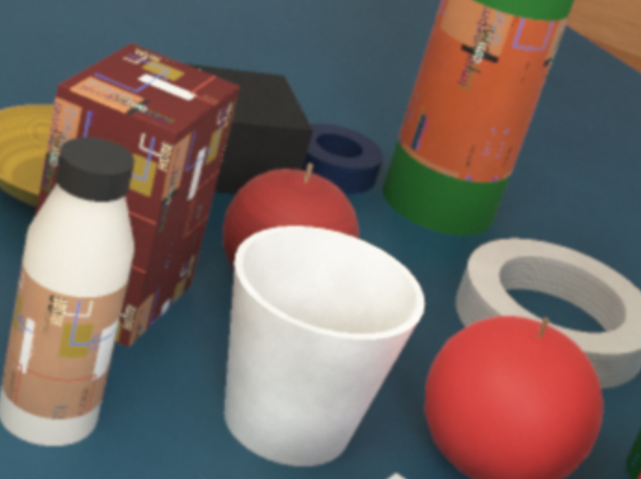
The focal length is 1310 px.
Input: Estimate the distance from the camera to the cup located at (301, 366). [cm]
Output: approximately 56.4 cm
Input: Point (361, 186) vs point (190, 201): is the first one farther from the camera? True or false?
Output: true
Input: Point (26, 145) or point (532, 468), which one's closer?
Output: point (532, 468)
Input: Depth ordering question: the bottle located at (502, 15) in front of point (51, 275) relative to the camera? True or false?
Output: false
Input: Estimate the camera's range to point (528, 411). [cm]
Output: approximately 58.2 cm
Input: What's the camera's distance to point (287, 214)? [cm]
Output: approximately 67.8 cm
